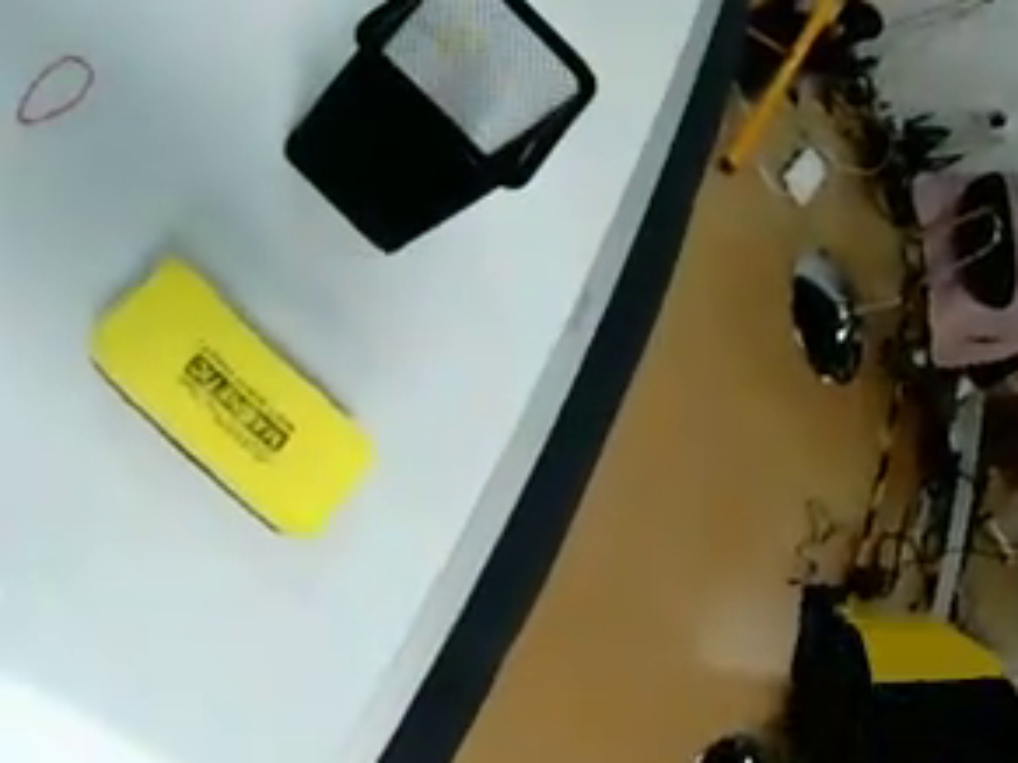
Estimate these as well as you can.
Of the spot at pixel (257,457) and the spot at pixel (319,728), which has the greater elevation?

the spot at pixel (257,457)

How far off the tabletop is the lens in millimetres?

about 288 mm

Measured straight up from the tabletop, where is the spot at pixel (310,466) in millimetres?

about 27 mm

